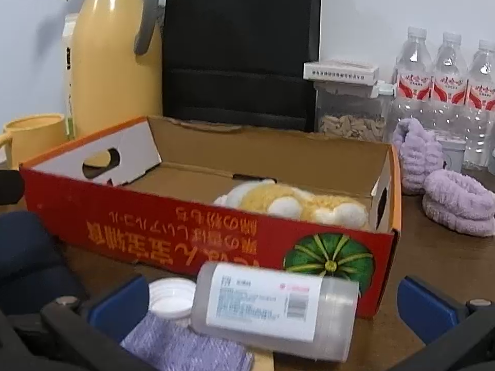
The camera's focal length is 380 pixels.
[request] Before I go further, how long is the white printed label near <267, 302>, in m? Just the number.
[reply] 0.055
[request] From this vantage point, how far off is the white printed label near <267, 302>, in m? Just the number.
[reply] 0.181
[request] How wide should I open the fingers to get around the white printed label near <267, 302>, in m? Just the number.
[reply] 0.033
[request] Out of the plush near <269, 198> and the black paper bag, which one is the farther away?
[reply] black paper bag
